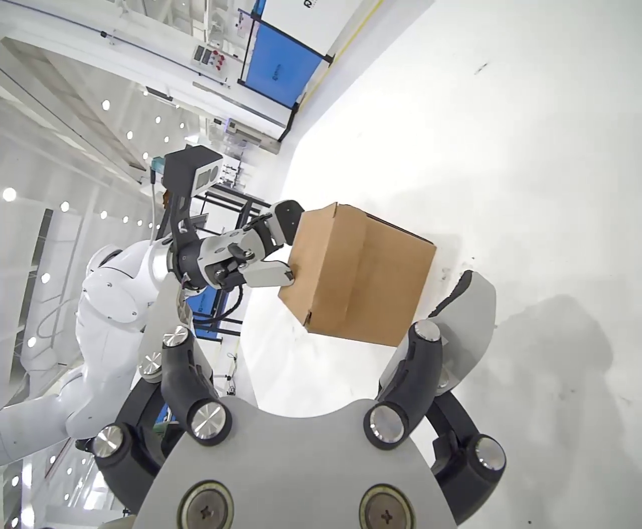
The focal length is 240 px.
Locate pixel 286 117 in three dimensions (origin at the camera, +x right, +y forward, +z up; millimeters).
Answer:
(-267, 3457, 1983)

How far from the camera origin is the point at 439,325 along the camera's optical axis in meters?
0.08

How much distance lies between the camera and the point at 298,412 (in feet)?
0.92

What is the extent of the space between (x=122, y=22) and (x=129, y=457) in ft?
13.54

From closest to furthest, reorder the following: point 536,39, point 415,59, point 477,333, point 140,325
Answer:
point 477,333
point 536,39
point 415,59
point 140,325

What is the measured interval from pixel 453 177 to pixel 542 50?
9.0 centimetres

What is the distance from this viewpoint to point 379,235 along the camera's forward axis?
15.8 centimetres

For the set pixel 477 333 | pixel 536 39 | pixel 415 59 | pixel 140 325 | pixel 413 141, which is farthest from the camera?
pixel 140 325

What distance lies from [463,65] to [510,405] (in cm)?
24.5

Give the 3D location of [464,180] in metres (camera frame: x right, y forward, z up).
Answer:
(0.112, 0.160, 0.052)

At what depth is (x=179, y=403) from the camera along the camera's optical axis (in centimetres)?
6.2

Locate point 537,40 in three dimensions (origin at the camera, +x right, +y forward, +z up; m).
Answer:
(0.149, 0.127, 0.134)

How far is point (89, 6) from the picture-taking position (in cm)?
231.4

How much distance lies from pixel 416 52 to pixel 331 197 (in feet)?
0.66

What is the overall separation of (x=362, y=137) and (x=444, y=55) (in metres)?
0.13

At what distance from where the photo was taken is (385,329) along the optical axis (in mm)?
168

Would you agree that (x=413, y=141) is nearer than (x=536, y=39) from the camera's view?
No

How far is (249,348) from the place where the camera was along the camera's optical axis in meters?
0.55

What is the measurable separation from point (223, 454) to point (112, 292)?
302 millimetres

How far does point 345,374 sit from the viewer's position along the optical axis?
0.22 meters

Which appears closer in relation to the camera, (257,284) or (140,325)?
(257,284)

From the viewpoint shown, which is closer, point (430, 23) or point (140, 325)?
point (430, 23)

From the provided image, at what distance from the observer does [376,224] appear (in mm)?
157
